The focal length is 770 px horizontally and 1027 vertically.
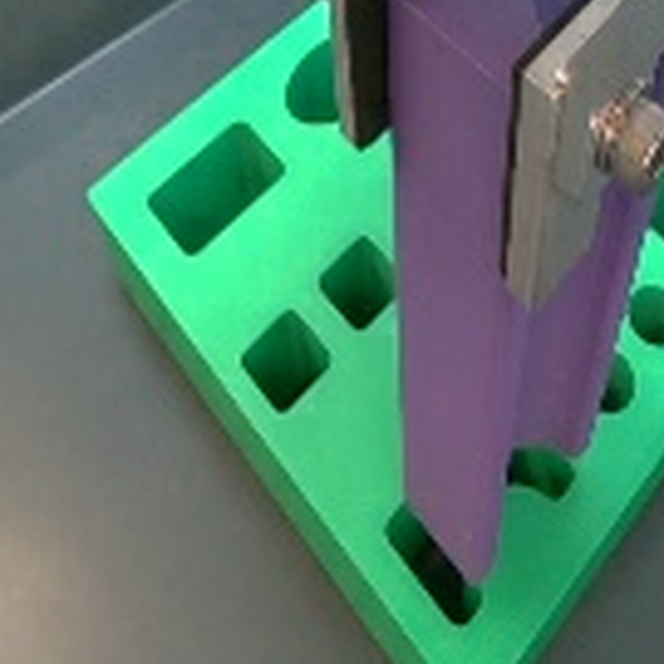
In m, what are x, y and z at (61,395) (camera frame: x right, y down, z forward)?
(-0.120, 0.022, 0.358)

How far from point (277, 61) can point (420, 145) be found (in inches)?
9.23

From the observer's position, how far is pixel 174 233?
1.172 ft

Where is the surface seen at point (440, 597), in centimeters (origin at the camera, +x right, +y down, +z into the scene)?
(4.2, 7.8, 29.6)

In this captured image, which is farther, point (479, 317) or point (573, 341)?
point (573, 341)

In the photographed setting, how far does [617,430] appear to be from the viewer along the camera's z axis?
27.1 cm

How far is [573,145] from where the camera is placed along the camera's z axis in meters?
0.109

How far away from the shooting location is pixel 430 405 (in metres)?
0.199

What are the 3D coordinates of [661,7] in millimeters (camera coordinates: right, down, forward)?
(45, -33, 99)

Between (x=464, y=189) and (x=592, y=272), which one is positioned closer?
(x=464, y=189)

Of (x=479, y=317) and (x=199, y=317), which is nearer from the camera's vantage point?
(x=479, y=317)

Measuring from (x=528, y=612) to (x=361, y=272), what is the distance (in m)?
0.131

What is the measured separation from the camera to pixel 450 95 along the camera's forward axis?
12.9 centimetres

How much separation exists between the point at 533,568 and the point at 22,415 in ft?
0.757

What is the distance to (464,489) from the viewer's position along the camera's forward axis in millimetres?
206

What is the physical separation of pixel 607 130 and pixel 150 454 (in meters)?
0.269

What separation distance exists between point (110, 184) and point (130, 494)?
10.0cm

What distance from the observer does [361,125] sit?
0.478ft

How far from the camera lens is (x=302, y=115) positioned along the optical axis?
37.5 cm

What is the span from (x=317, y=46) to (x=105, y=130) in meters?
0.130

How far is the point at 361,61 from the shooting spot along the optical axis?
0.138 meters

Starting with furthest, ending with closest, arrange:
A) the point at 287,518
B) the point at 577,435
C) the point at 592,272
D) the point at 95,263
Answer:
the point at 95,263 → the point at 287,518 → the point at 577,435 → the point at 592,272

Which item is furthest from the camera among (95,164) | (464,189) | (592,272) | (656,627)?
(95,164)
